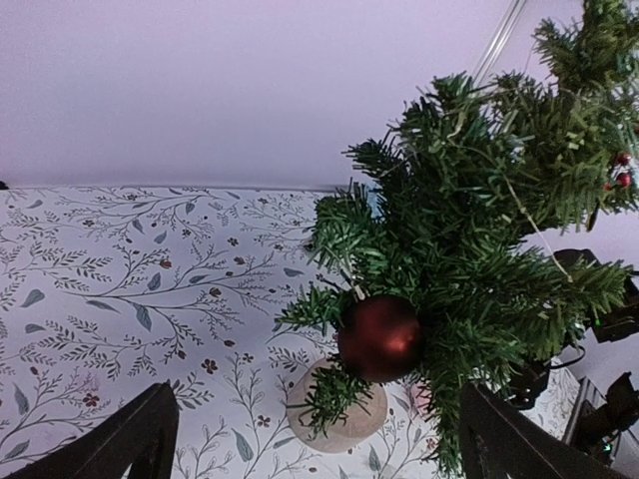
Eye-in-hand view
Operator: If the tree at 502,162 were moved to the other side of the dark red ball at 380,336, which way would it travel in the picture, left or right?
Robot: left
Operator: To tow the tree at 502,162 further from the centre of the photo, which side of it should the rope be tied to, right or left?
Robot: right
